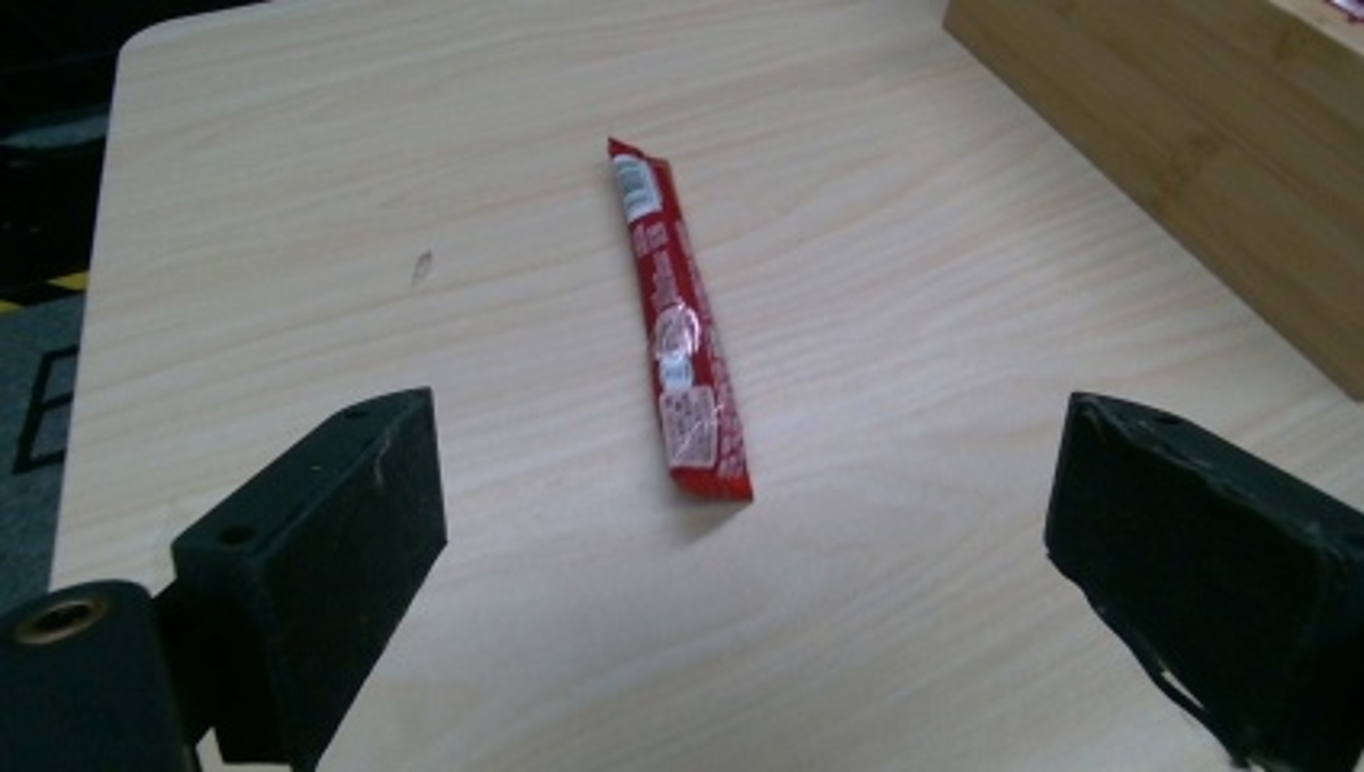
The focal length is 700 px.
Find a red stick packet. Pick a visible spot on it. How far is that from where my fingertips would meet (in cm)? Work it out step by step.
Where the fingertips would meet: at (741, 432), depth: about 11.4 cm
Red stick packet: at (693, 394), depth: about 19.8 cm
Forward = object depth - fingertip depth = 19.8 - 11.4 = 8.4 cm
Right of the fingertips: about -0.6 cm
Down from the fingertips: about -0.5 cm
Straight-line distance = sqrt(forward^2 + right^2 + down^2) = sqrt(8.4^2 + (-0.6)^2 + (-0.5)^2) = 8.4 cm
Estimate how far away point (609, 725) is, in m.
0.16
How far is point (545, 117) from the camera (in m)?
0.30
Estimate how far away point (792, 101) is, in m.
0.30
